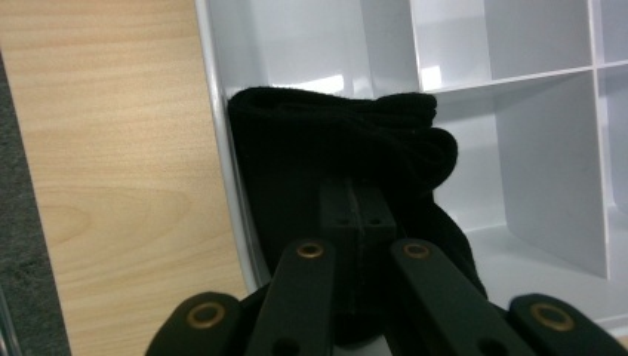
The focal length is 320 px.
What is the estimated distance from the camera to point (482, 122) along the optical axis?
163mm

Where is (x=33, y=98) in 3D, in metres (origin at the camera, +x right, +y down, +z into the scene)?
(-0.130, -0.037, 0.148)

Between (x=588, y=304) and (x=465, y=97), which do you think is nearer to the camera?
(x=588, y=304)

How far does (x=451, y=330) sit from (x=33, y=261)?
3.557 ft

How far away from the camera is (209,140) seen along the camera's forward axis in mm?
156

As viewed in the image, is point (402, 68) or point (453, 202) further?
point (453, 202)

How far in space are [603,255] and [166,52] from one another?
198mm

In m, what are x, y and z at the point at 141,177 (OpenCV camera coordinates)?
(-0.084, 0.000, 0.155)

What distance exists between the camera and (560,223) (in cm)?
13.3

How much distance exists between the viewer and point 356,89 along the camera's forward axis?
158 millimetres

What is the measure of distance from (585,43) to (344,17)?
0.096 metres

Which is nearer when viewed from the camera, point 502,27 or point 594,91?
point 594,91

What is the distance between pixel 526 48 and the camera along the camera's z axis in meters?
0.135

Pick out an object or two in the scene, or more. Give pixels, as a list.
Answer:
- black rolled cloth (333, 140)

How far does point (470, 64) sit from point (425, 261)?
132 mm

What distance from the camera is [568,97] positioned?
11.9cm

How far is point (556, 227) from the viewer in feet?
0.444

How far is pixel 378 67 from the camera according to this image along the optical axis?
0.145m
